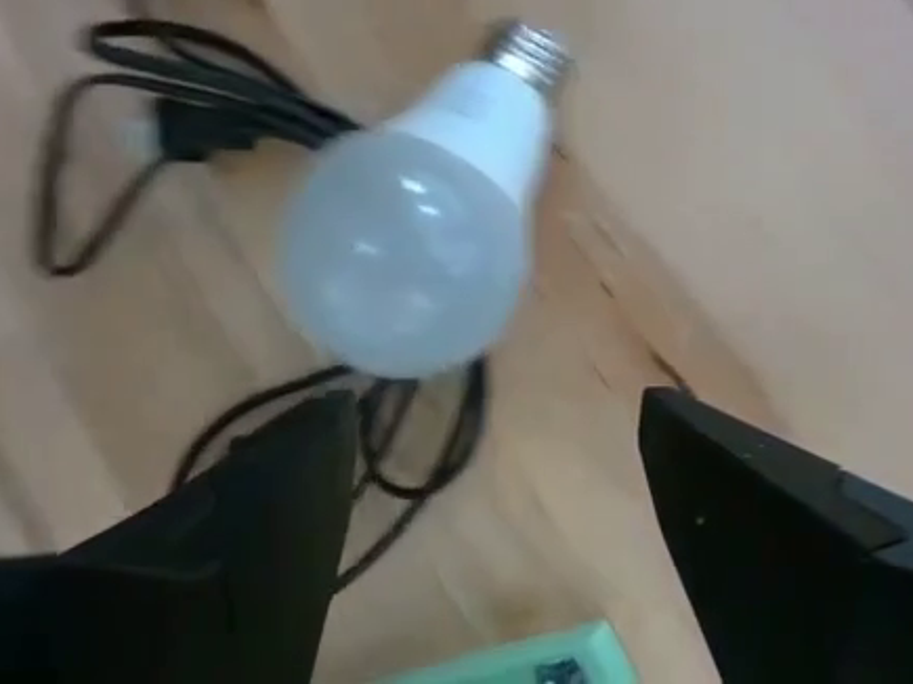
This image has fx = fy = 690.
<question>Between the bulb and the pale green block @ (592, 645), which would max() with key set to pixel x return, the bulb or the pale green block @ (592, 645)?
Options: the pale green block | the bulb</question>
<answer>the pale green block</answer>
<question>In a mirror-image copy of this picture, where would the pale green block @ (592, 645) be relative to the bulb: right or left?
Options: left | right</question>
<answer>left</answer>
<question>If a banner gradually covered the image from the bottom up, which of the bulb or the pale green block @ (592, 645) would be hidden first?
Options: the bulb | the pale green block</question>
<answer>the pale green block</answer>
